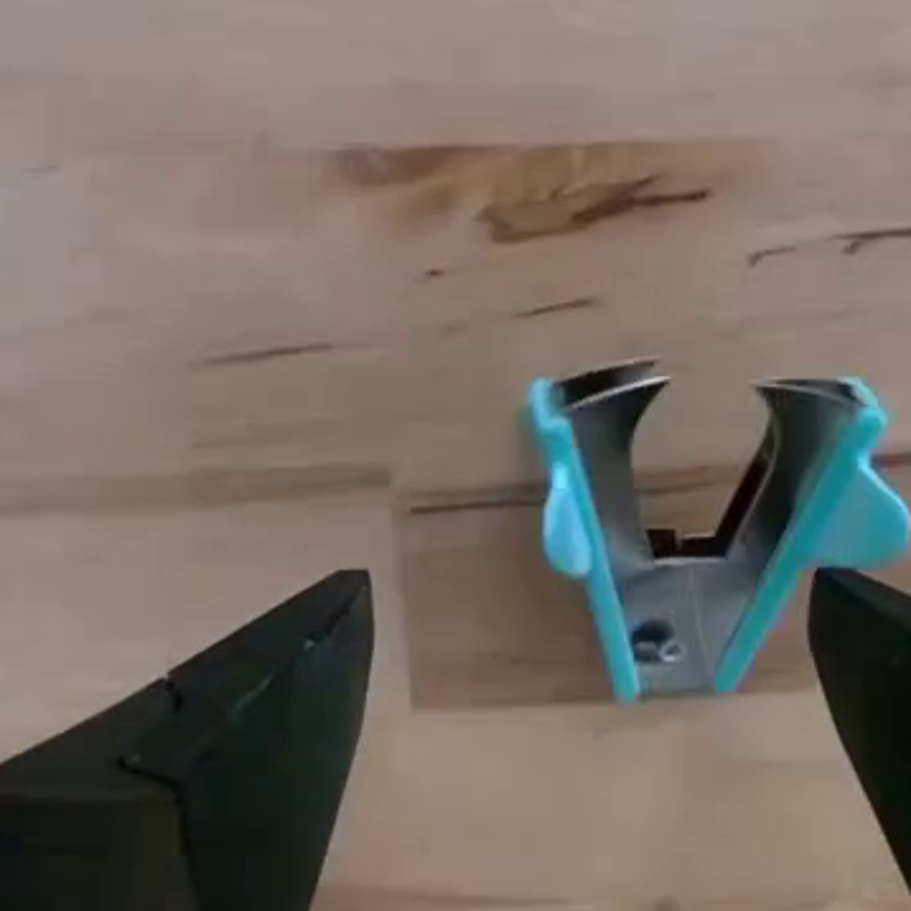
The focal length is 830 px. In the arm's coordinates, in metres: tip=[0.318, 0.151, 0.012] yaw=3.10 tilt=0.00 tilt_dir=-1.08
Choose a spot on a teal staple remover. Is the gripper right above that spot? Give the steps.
Teal staple remover: at (708, 530)
Spot straight below the gripper: (595, 544)
Offset right in the image: about 0.020 m
Offset up in the image: about -0.003 m
Image right, in the arm's axes = (cos(yaw), sin(yaw)) = (cos(3.10), sin(3.10)) = (-0.999, 0.042)
Image up, in the arm's axes = (-sin(yaw), cos(yaw)) = (-0.042, -0.999)
Move = offset right * image right + offset up * image up = 0.020 * (-0.999, 0.042) + (-0.003) * (-0.042, -0.999) = (-0.020, 0.004) m
Goal = tip + move = (0.318, 0.151) + (-0.020, 0.004) = (0.298, 0.155) m
Length of the move = sqrt((-0.020)^2 + 0.004^2) = 0.02040 m
Lined up (within 0.02 m)? 0.02040 >= 0.02, so no
